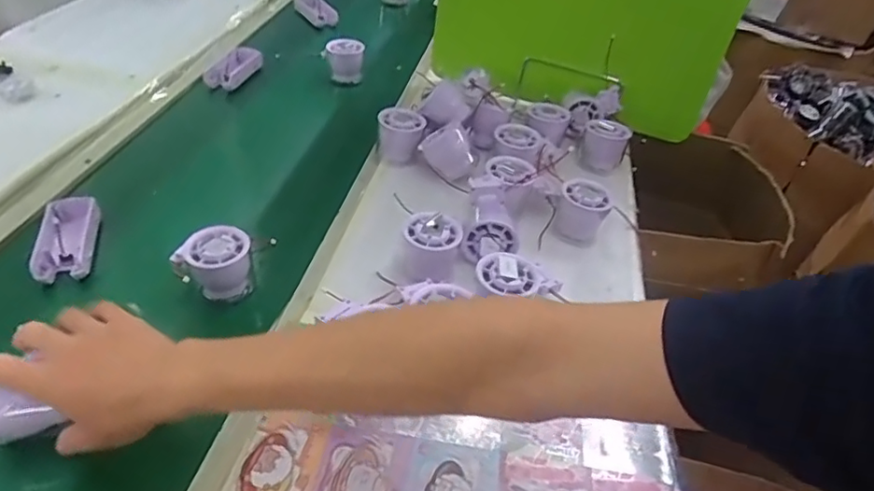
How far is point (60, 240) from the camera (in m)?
0.590
